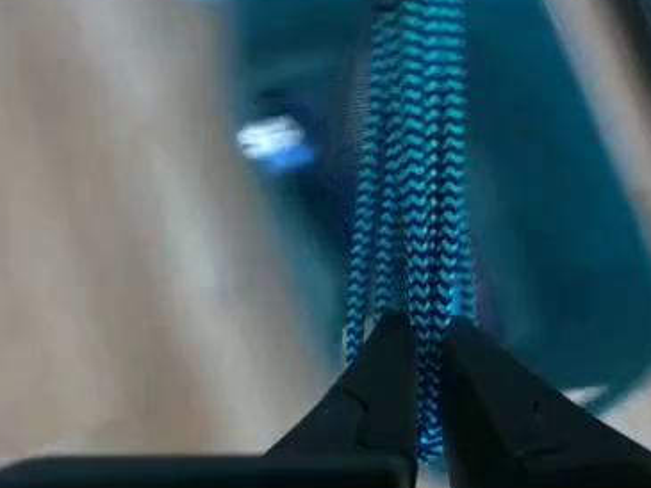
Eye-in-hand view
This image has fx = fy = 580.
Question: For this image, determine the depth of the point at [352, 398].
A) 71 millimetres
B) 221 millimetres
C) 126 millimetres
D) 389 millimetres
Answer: A) 71 millimetres

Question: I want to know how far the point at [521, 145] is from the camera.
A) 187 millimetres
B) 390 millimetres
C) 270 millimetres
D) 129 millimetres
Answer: C) 270 millimetres

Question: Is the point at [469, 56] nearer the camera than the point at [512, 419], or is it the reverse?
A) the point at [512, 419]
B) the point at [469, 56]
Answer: A) the point at [512, 419]

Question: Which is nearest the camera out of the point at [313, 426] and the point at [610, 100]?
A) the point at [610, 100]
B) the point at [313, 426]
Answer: B) the point at [313, 426]

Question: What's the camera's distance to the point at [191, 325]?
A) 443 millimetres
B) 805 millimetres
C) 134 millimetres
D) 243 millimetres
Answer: D) 243 millimetres

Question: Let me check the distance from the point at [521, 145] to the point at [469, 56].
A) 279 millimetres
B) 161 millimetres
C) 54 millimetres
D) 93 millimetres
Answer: C) 54 millimetres

